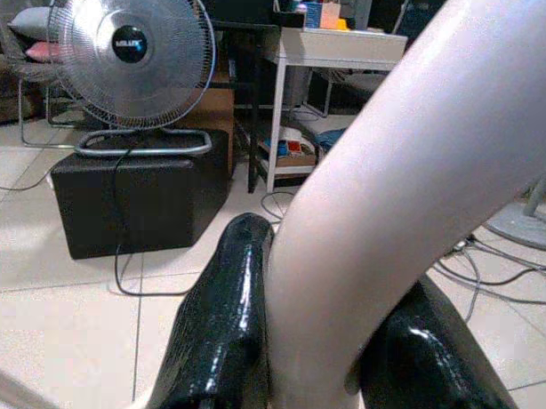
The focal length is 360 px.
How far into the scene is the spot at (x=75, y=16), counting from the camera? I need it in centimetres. I'd say 87.7 cm.
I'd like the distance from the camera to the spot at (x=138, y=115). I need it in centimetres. 96.1 cm, roughly.
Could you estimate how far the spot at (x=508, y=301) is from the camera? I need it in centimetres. It's 103.6 cm away.
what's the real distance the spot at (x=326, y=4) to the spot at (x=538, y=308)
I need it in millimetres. It comes to 1152 mm.
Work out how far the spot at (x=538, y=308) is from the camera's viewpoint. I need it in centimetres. Close to 102.7 cm.
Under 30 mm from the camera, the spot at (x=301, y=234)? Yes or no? no
